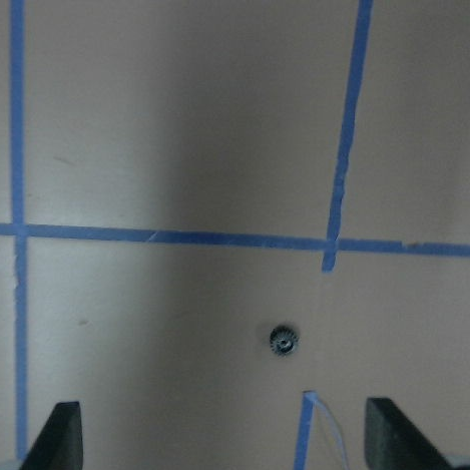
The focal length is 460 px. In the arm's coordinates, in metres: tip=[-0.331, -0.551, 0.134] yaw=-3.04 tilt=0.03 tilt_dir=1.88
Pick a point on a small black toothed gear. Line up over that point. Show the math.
Small black toothed gear: at (285, 340)
Where the gripper would land: (201, 283)
Gap right in the image ≈ 0.064 m
Gap up in the image ≈ -0.047 m
Image right, in the arm's axes = (cos(yaw), sin(yaw)) = (cos(-3.04), sin(-3.04)) = (-0.995, -0.101)
Image up, in the arm's axes = (-sin(yaw), cos(yaw)) = (0.101, -0.995)
Move = gap right × image right + gap up × image up = 0.064 × (-0.995, -0.101) + (-0.047) × (0.101, -0.995) = (-0.068, 0.040) m
Goal = tip + move = (-0.331, -0.551) + (-0.068, 0.040) = (-0.399, -0.511) m
Distance to move = √((-0.068)² + 0.040²) = 0.079 m
Lined up before the move (within 0.02 m)? 0.079 ≥ 0.02, so no
